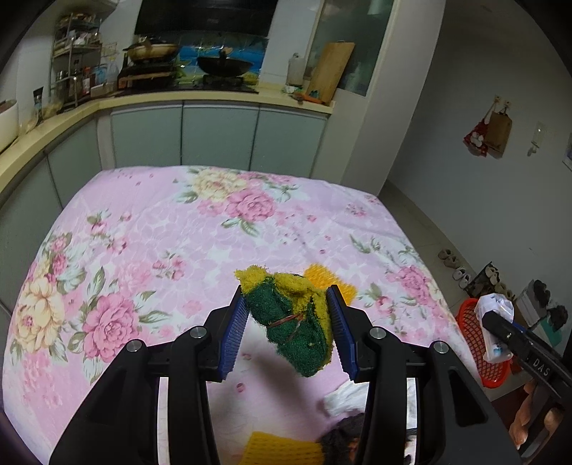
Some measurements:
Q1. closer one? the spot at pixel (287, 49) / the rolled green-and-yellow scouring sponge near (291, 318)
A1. The rolled green-and-yellow scouring sponge near (291, 318)

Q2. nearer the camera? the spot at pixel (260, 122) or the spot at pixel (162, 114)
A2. The spot at pixel (162, 114)

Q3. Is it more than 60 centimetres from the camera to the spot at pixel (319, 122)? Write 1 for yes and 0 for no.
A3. 1

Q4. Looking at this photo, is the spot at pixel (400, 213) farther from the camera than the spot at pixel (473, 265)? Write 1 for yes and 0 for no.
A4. 1

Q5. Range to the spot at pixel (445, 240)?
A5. 174.2 centimetres

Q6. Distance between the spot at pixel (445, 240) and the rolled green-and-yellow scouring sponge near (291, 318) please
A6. 225.8 centimetres

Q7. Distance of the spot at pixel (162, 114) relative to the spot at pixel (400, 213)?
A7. 214.7 centimetres

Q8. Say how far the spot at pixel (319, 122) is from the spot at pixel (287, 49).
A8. 71.3 centimetres

